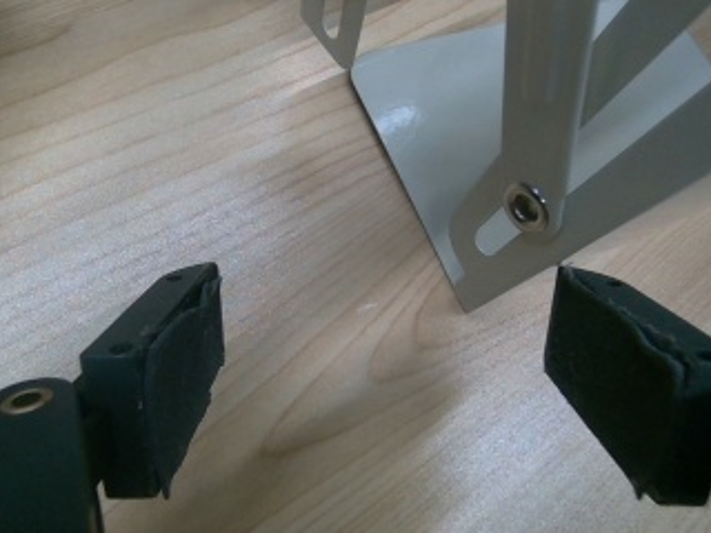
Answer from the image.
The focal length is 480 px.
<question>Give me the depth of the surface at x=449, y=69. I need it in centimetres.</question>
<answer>About 16.0 cm</answer>
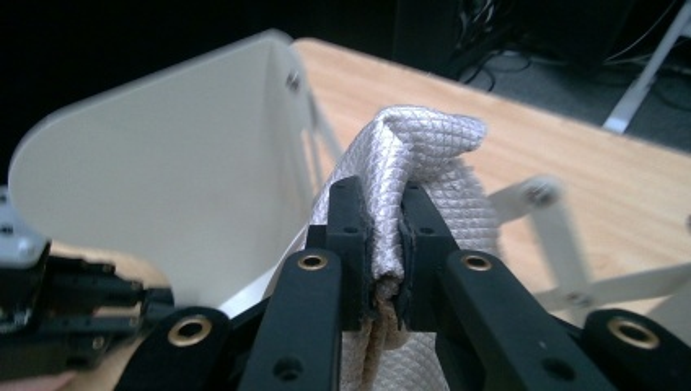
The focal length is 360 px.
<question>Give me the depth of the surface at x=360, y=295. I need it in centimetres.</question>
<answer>About 7.7 cm</answer>
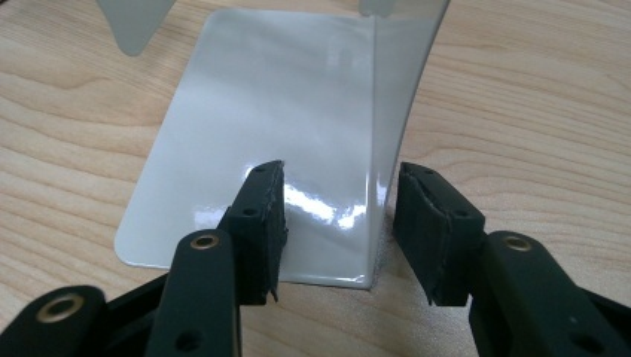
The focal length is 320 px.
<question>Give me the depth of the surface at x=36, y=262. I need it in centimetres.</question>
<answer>About 10.6 cm</answer>
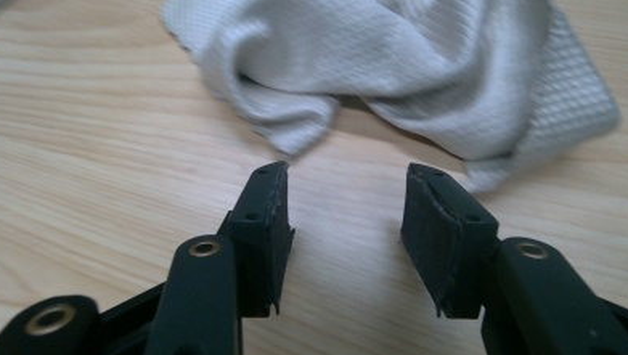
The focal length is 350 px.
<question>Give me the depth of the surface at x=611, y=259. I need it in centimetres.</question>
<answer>About 10.7 cm</answer>
